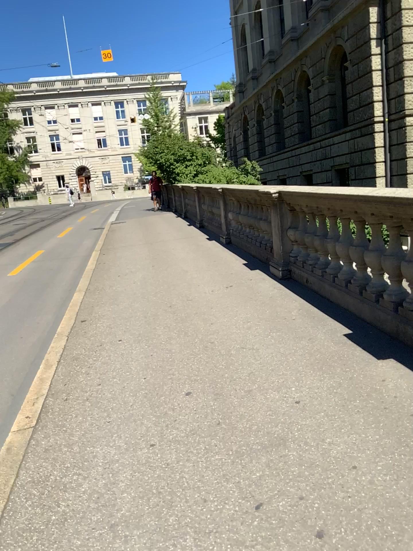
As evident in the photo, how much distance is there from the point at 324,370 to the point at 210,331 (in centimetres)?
130

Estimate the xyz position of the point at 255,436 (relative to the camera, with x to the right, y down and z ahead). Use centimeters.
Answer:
(26, 86, 242)

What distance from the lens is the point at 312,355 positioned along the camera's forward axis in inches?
130

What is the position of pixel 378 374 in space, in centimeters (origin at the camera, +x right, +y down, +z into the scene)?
(106, 62, 284)

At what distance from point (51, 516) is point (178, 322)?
2494mm

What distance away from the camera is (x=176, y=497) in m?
2.05

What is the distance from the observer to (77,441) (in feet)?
8.49

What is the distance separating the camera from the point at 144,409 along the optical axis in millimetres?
2863

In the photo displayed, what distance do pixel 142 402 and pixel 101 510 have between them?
0.95 meters

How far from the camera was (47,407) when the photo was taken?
3.03m

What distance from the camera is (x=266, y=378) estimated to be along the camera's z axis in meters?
3.04

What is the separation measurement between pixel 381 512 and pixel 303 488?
1.07 ft

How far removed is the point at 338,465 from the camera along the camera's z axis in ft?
6.92

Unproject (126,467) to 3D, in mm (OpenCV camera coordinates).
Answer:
(-406, 974, 2312)

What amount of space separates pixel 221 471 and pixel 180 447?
0.31 metres

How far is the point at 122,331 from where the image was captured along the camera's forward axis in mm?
4348

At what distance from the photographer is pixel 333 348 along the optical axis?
131 inches
